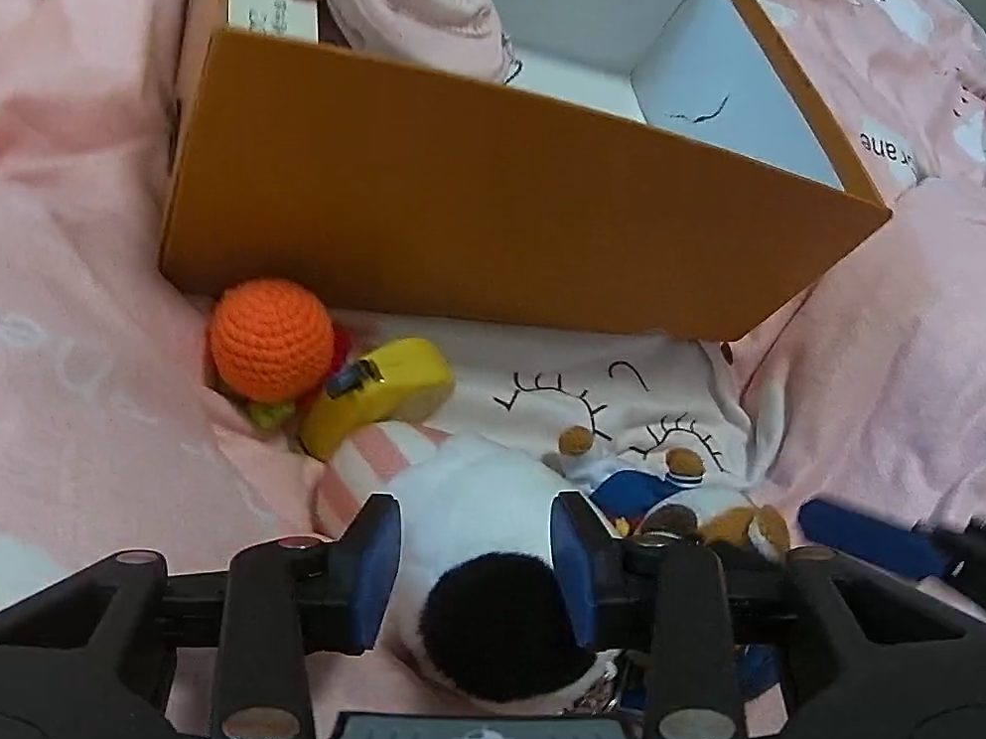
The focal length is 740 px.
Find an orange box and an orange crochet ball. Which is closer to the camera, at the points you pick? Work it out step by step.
Orange box: pixel (663, 171), depth: about 23.0 cm
Orange crochet ball: pixel (266, 323), depth: about 20.8 cm
Compare the depths: 20.8 < 23.0
Closer: orange crochet ball
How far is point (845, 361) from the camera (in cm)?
32.8
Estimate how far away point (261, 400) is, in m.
0.212
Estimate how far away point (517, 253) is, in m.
0.251
